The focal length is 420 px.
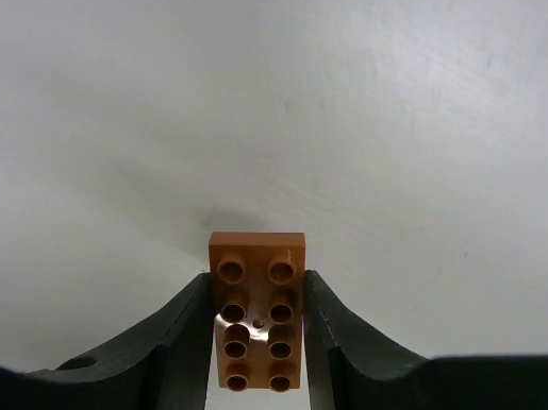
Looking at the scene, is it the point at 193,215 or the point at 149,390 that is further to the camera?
the point at 193,215

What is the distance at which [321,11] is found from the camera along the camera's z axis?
0.157 meters

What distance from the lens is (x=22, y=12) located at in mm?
155

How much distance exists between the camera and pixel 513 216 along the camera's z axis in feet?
0.587

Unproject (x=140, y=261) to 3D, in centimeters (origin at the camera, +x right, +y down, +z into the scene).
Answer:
(-5.8, 2.5, 18.2)

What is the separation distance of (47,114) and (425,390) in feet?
0.564

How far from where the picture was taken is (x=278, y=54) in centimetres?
16.1

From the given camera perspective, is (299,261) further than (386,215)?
No

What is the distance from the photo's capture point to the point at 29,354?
193mm

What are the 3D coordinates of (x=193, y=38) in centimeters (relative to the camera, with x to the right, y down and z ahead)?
(-3.0, -6.2, 15.9)

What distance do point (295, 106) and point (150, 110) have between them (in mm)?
56

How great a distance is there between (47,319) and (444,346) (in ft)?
0.608

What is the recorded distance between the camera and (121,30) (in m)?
0.158

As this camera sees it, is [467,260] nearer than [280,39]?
No

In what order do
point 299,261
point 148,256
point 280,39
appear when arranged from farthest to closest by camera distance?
point 148,256 → point 280,39 → point 299,261

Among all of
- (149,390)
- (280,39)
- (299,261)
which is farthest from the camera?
(280,39)

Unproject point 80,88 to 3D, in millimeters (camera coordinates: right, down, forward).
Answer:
(-74, -45, 163)

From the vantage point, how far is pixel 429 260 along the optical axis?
0.184 m

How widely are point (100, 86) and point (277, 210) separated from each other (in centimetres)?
8.4

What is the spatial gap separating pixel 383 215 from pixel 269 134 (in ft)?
0.192

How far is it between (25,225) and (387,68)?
161 mm

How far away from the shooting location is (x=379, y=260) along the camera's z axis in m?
0.183

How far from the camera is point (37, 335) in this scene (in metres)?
0.190
